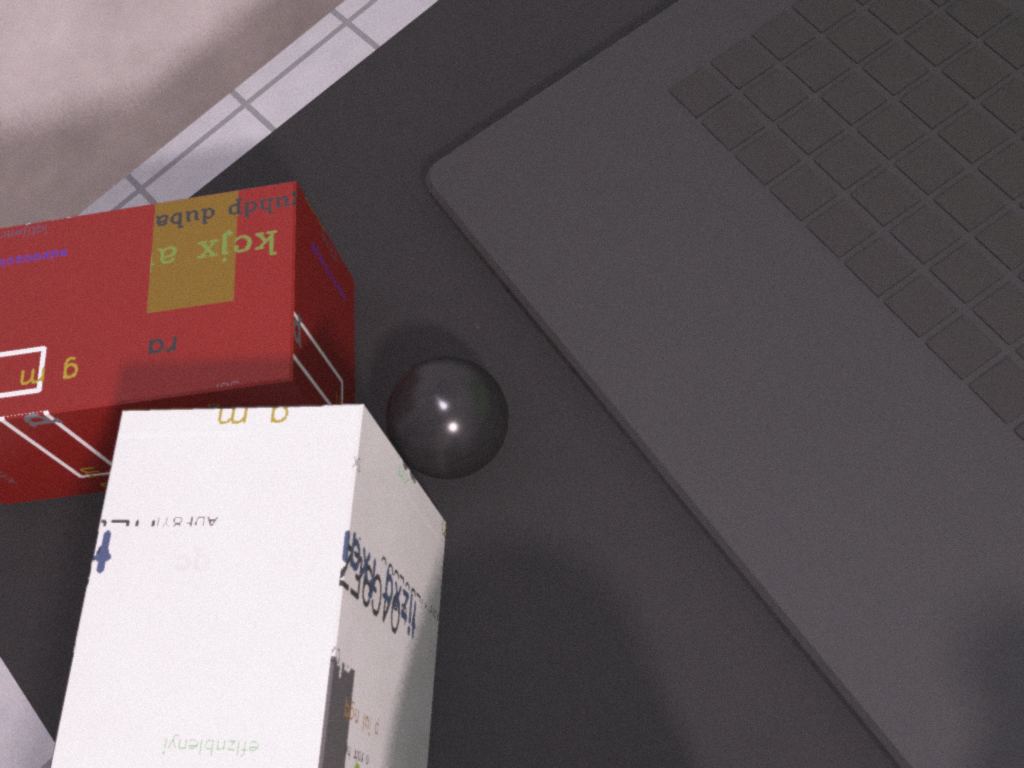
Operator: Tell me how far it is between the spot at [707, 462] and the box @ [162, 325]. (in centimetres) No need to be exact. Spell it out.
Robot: seventeen centimetres
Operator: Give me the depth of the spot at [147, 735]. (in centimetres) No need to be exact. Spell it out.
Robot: twenty-eight centimetres
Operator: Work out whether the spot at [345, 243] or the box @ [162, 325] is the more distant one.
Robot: the spot at [345, 243]
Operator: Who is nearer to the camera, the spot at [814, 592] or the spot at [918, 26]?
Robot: the spot at [814, 592]
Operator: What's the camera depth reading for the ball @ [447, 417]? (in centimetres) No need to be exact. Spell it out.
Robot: thirty-seven centimetres
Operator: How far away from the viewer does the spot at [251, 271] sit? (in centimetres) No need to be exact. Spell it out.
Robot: thirty-seven centimetres
